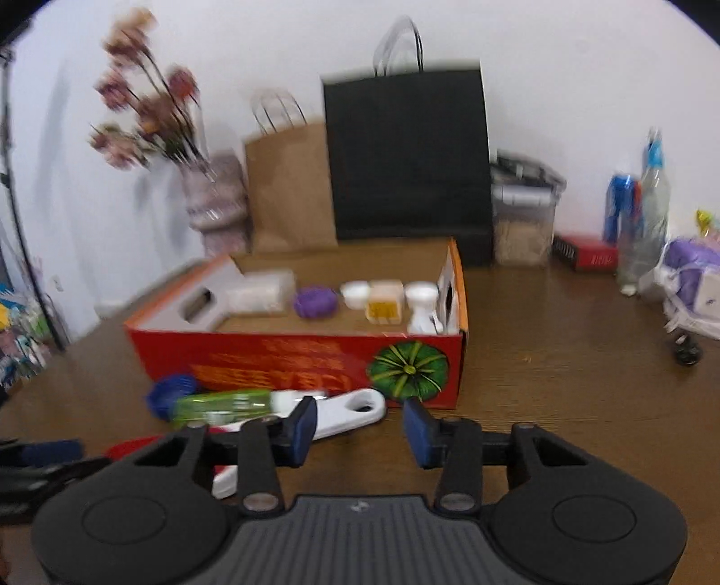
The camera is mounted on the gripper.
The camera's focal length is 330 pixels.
* **depth order the surface at (558,105) vs the surface at (96,175) - farther:** surface at (96,175)
* **depth order the surface at (594,452) vs the surface at (532,390) - farther:** surface at (532,390)
* **depth order the surface at (89,303) vs the surface at (490,92) - farther:** surface at (89,303)
* **depth of the surface at (197,284) (centimetres):** 40.7
